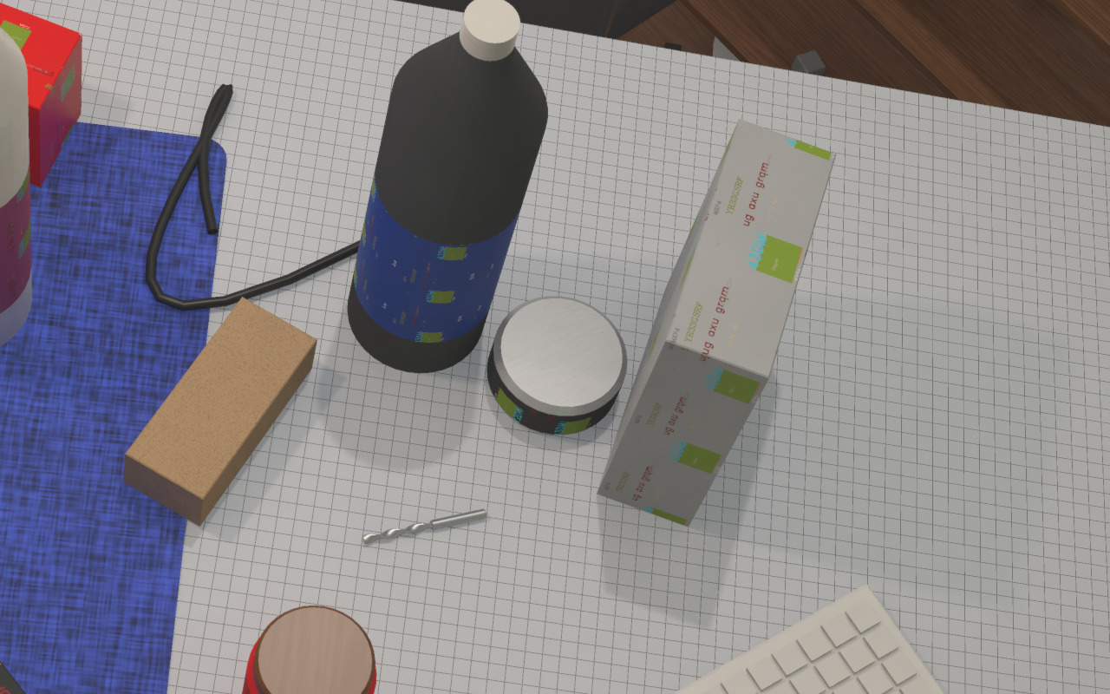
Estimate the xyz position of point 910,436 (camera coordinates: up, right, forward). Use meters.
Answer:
(-0.058, 0.230, 1.539)

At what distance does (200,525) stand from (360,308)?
16.8 cm

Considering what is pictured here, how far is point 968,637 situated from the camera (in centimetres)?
147.6

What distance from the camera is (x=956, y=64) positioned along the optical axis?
222.6 centimetres

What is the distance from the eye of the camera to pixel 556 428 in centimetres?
148.0

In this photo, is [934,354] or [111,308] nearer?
[111,308]

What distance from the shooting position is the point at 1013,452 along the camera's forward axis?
60.89 inches

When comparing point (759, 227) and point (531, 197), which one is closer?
point (759, 227)

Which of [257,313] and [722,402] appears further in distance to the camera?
[257,313]

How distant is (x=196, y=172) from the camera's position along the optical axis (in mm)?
1536

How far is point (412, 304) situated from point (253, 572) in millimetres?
185

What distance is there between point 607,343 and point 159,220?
0.294 metres

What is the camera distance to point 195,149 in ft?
5.042

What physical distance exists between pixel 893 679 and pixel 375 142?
48.6cm

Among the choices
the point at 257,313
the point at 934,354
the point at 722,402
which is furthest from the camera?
the point at 934,354

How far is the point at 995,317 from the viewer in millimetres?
1596

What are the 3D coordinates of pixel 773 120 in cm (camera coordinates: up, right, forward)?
(15.6, 15.1, 164.2)

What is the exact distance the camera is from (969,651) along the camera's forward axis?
4.826 feet

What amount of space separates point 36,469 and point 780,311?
452mm

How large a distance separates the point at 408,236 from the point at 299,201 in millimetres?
196

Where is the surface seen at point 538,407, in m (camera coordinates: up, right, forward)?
(-0.037, -0.010, 1.463)

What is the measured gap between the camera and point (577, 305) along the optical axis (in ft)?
4.921

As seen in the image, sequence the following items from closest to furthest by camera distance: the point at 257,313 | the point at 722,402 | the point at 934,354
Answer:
the point at 722,402
the point at 257,313
the point at 934,354
